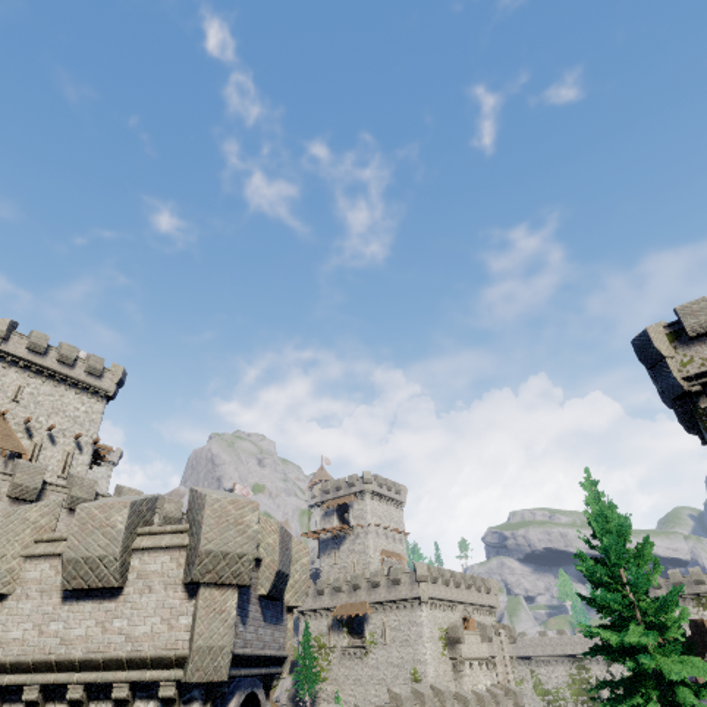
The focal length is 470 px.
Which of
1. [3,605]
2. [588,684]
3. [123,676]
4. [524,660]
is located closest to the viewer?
[123,676]

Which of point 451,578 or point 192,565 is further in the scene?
point 451,578

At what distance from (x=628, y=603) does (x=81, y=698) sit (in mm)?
19997

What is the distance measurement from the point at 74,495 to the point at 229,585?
21035 mm

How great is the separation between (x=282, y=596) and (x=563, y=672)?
80122 millimetres

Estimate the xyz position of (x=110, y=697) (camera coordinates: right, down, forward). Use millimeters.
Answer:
(-5066, 7161, 9520)

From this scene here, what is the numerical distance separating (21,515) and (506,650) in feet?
203

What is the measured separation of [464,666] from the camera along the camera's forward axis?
52809mm

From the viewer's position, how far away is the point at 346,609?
58674 mm

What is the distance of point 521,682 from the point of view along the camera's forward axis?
246 feet

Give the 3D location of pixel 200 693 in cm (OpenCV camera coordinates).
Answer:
(-317, 697, 946)

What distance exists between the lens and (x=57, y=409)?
39.7m

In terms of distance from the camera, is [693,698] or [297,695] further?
[297,695]

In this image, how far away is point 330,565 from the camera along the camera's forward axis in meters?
70.4

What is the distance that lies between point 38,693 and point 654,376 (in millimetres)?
29362

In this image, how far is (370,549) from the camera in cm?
6754

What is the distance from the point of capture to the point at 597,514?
22.4 meters

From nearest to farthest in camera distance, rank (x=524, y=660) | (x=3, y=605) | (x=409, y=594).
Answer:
(x=3, y=605) < (x=409, y=594) < (x=524, y=660)

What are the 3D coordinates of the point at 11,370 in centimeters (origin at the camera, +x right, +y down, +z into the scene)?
(-2852, 148, 3788)

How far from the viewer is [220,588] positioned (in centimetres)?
1009

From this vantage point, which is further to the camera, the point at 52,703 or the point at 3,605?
the point at 3,605

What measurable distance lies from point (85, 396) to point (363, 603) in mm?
40531

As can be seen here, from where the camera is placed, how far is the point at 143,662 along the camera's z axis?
9.38 m
